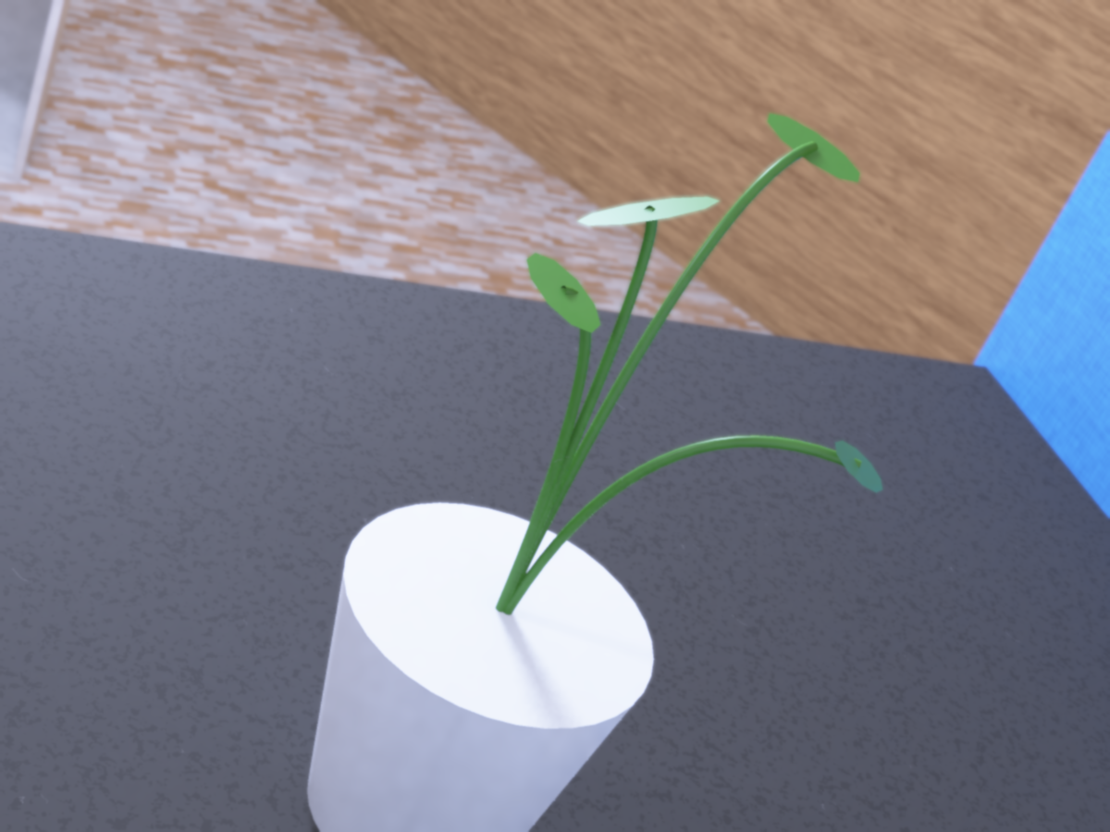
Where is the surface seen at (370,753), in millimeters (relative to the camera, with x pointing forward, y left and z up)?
(659, 66, -121)

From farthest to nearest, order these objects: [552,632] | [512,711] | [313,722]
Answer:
[313,722] → [552,632] → [512,711]

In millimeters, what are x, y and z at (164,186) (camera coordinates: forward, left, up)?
(2813, 596, 350)

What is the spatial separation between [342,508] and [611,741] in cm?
17.3

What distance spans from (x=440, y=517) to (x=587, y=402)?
4.30 inches

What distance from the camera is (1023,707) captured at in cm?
94.5

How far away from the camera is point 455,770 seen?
0.645 m

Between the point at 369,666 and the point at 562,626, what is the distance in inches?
3.09

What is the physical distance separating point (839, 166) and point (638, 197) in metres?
2.643

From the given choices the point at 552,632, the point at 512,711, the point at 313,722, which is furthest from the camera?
the point at 313,722

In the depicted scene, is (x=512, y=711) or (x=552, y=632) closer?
(x=512, y=711)

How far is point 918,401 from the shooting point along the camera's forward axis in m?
1.187

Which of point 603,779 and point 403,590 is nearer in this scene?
point 403,590

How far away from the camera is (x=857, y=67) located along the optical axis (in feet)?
9.671

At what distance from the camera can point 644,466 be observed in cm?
63.2

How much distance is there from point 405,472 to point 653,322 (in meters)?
0.316

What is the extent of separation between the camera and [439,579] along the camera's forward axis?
2.218 feet

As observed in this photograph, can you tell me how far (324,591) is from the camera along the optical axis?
819mm

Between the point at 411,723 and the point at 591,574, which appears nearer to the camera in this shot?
the point at 411,723

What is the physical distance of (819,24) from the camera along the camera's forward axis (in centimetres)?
297.1

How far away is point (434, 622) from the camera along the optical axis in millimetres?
655

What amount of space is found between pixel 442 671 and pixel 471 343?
42.7cm

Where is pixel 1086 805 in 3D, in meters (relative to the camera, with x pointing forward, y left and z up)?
(0.895, -0.258, -0.189)
